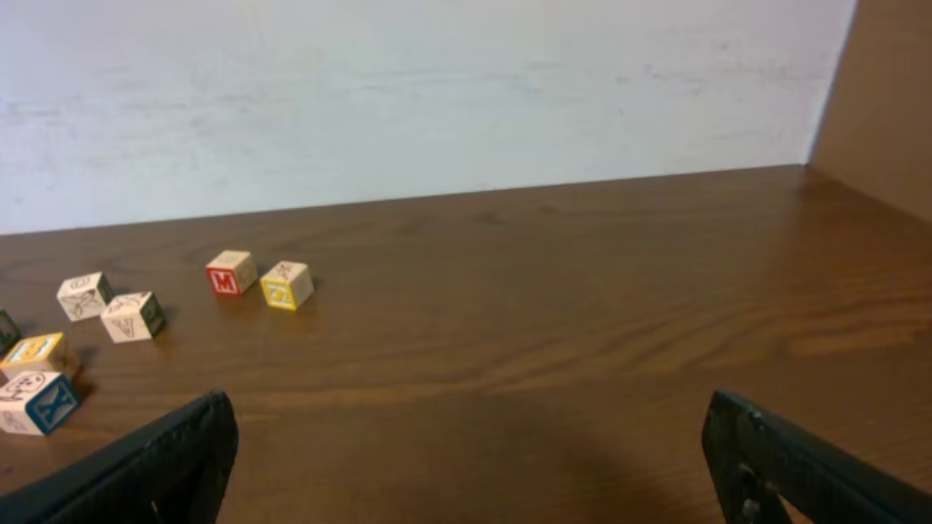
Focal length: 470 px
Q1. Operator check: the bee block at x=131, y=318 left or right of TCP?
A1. left

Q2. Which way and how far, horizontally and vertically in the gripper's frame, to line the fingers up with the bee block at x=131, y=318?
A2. 269 mm to the left; 129 mm down

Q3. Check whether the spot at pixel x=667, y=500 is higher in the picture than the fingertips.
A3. no

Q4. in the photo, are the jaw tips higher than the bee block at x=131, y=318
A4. no

